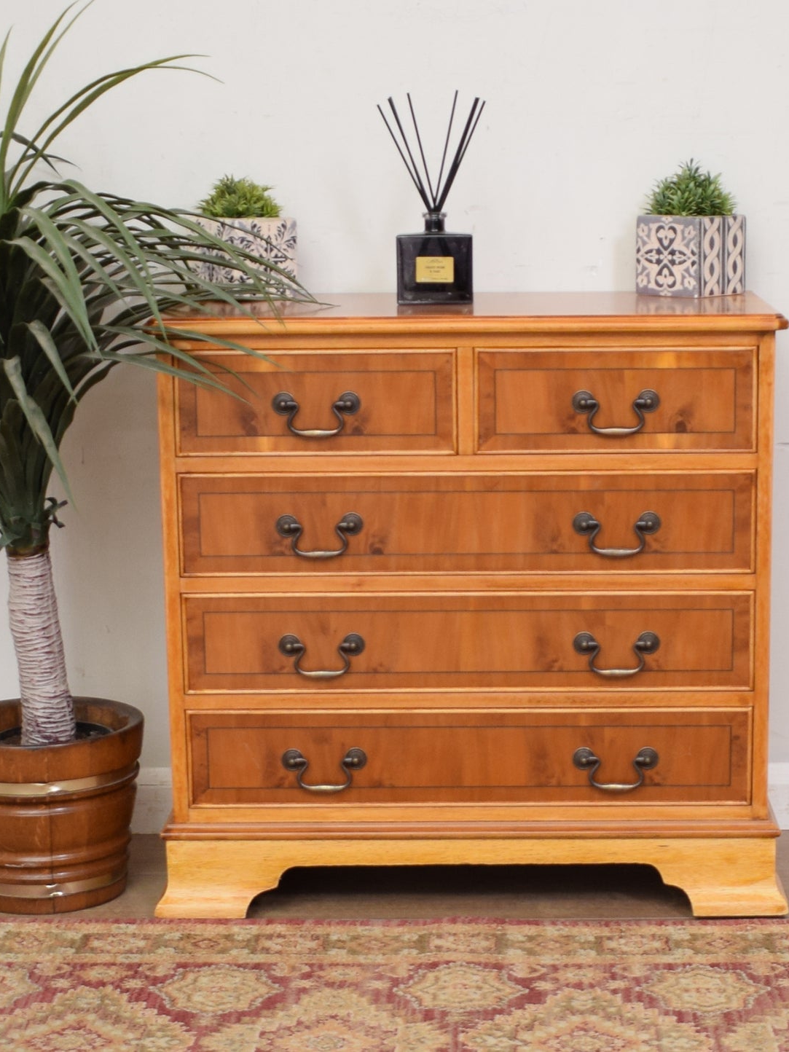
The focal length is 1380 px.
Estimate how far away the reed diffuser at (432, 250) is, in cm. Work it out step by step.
Endpoints: (454, 91), (454, 305)
Real size ~ 36.1 cm
Apparent size = 305 - 91 = 214 px
Distance from the camera = focal length * real size / apparent size = 1380 * 36.1 / 214 = 232.8 cm
